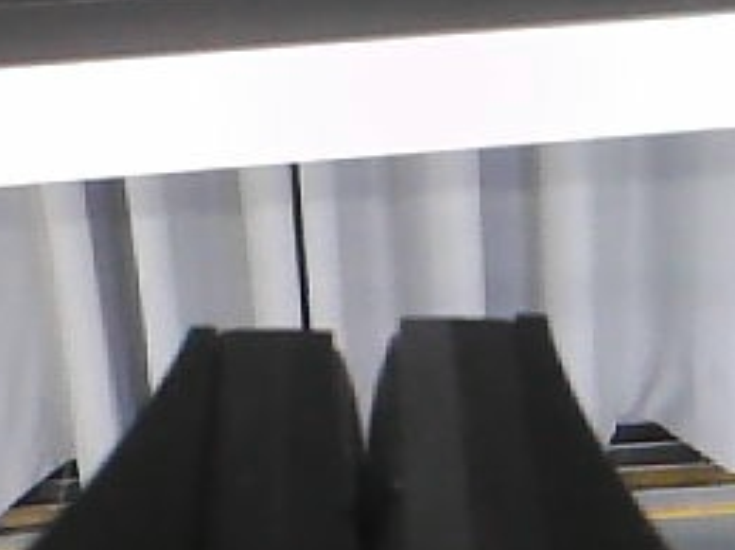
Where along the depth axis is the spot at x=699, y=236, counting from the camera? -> Somewhere near 1.360 m.
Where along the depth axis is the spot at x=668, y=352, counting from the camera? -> Somewhere near 1.464 m.
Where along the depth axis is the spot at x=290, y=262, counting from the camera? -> Somewhere near 1.293 m.
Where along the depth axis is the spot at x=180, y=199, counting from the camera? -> Somewhere near 1.257 m.
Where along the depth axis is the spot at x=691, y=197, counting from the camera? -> Somewhere near 1.341 m.
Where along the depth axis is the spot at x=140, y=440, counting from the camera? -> Somewhere near 0.098 m.
